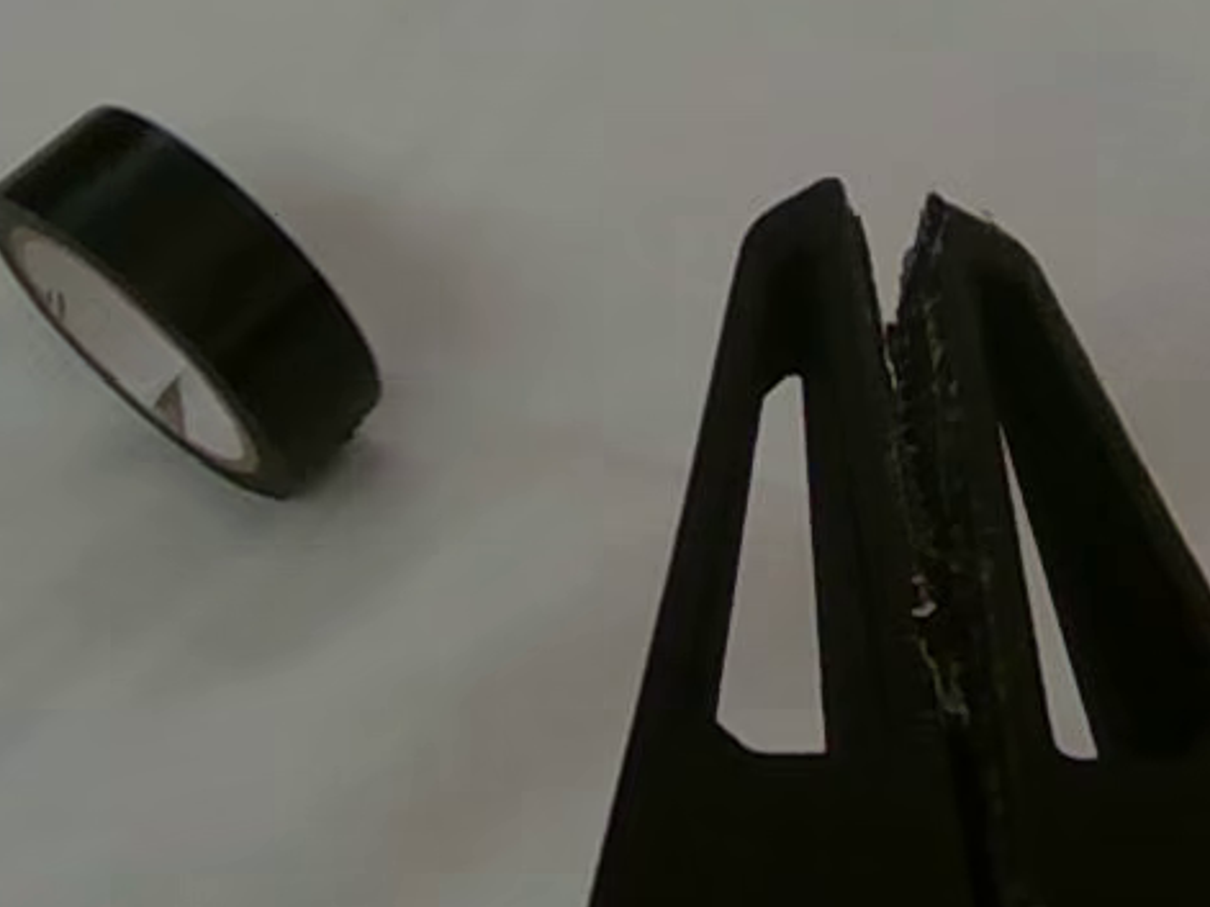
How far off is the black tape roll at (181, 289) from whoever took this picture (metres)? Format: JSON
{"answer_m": 0.209}
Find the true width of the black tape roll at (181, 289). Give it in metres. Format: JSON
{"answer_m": 0.055}
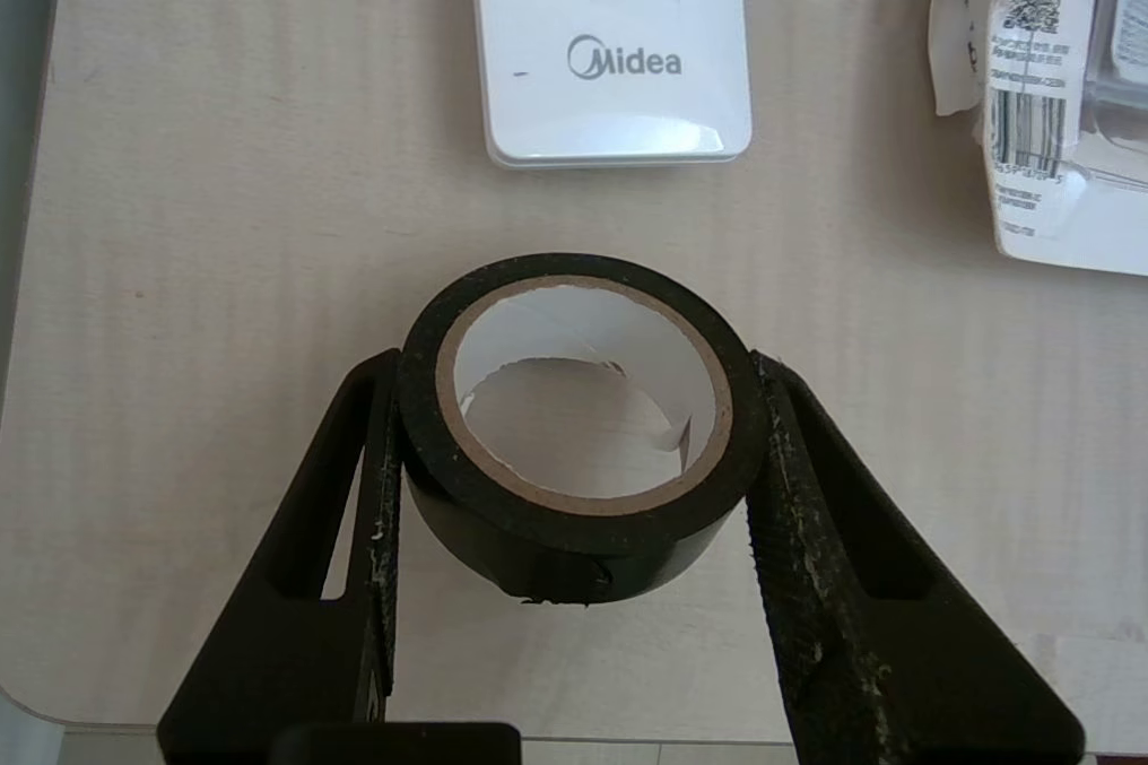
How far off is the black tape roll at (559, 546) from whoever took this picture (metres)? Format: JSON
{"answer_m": 0.092}
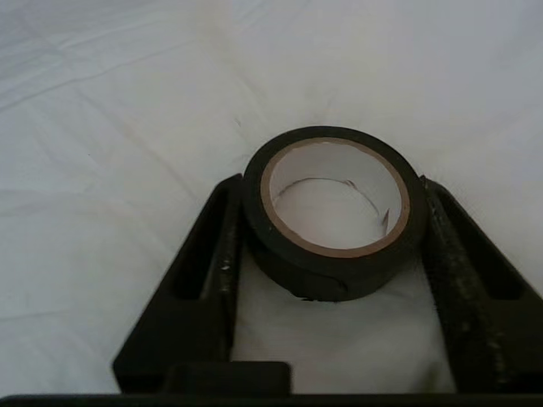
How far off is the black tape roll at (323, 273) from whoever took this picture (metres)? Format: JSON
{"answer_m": 0.090}
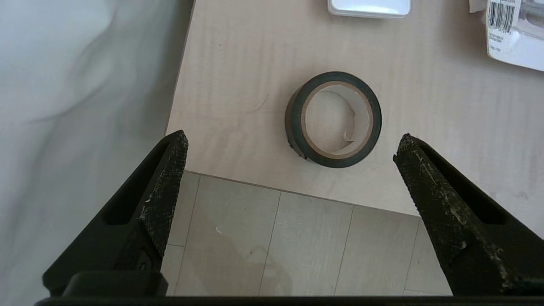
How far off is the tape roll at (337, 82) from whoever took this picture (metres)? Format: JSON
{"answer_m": 0.160}
